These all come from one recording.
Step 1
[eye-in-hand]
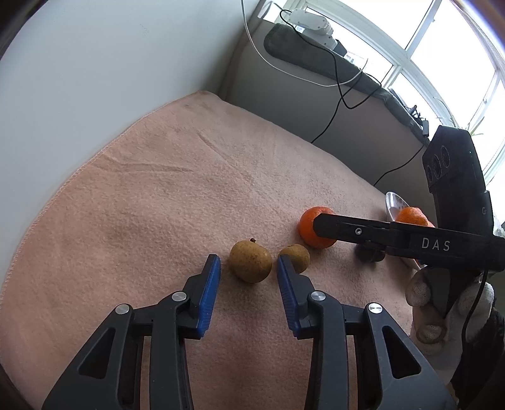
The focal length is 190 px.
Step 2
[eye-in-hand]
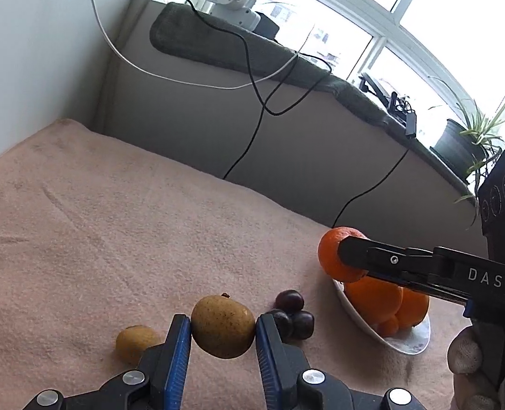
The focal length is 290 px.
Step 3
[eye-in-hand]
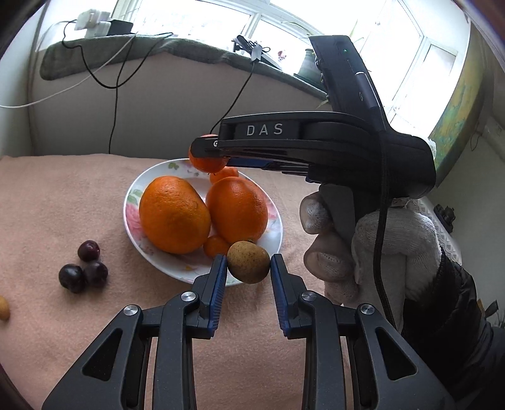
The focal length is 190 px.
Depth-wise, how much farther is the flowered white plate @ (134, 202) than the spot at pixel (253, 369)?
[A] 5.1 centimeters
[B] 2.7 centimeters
A
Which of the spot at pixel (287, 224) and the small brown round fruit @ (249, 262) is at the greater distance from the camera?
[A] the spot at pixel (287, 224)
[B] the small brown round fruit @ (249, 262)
A
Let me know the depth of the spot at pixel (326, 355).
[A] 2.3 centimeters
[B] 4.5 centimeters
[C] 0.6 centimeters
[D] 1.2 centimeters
B
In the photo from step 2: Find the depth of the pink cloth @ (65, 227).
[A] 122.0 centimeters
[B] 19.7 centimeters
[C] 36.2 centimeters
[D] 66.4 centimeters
B
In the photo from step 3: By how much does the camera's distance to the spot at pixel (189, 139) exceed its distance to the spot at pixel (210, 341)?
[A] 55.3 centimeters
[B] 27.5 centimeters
B
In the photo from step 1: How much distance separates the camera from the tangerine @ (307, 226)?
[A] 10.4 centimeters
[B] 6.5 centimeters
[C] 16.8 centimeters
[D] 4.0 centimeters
C
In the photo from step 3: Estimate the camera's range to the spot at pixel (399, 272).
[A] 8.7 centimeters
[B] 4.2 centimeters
A
